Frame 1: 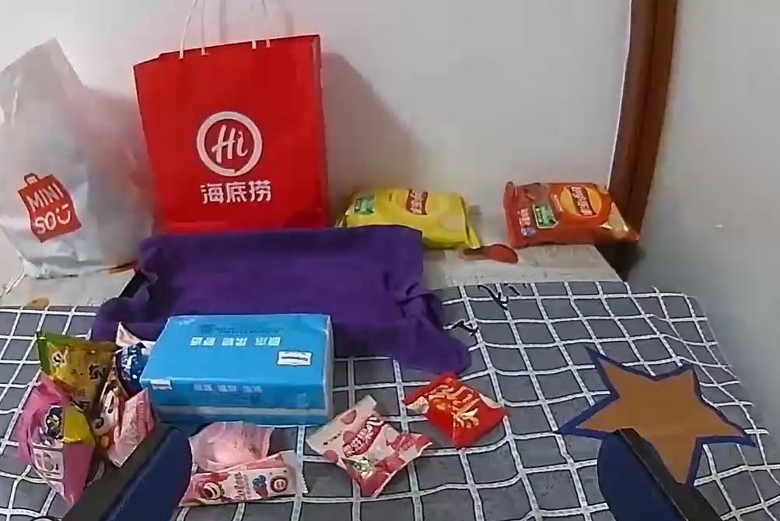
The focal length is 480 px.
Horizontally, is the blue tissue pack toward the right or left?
Left
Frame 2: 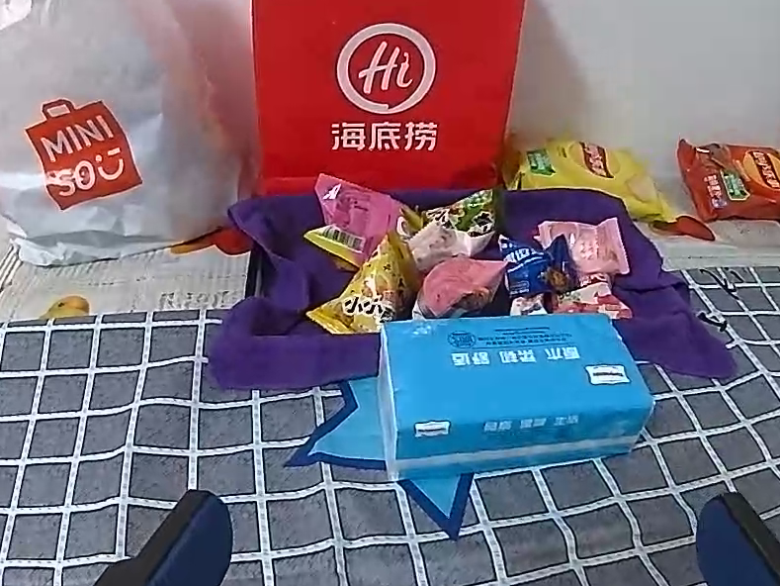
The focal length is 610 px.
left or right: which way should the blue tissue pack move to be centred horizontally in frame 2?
Left
